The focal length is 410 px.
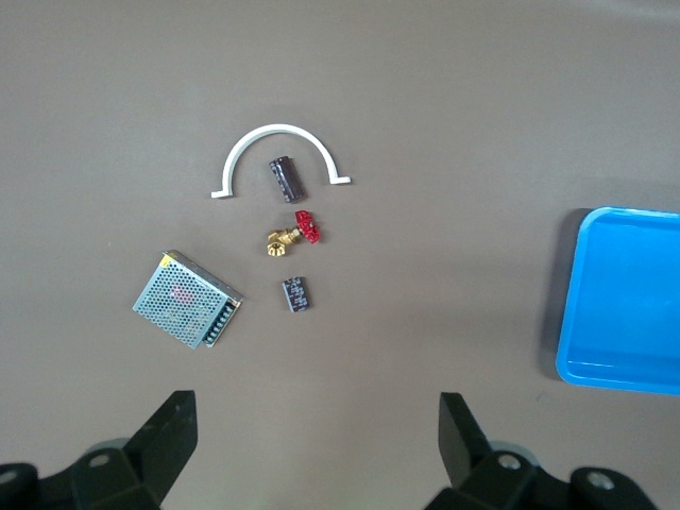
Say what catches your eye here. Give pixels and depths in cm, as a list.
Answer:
- dark cylindrical capacitor (286, 177): 57.9 cm

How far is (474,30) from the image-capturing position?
1.873 ft

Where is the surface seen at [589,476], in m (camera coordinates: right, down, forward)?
(0.059, 0.052, 0.097)

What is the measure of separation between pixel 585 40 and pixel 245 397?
2.382 feet

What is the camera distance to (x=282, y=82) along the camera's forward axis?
58.7 cm

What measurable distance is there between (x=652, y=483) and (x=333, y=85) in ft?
2.615

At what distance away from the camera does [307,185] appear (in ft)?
1.992

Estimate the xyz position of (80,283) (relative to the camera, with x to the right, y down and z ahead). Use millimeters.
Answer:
(-410, 37, 635)

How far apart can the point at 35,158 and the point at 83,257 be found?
16.0 cm

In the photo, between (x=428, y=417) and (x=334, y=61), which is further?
(x=428, y=417)

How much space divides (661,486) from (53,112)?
1.102 metres

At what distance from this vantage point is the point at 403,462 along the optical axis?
0.663 meters

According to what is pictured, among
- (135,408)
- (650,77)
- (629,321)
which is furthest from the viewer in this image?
(135,408)

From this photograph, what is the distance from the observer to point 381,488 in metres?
0.669

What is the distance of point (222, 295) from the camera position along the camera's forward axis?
59.5cm

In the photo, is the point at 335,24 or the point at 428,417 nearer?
the point at 335,24

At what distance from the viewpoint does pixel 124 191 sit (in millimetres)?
614

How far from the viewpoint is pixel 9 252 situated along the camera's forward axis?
631 mm
